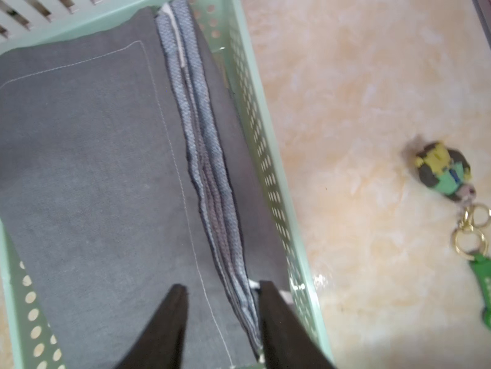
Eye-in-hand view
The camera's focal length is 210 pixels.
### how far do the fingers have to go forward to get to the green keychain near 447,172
11.8 centimeters

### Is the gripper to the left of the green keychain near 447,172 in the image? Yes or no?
yes

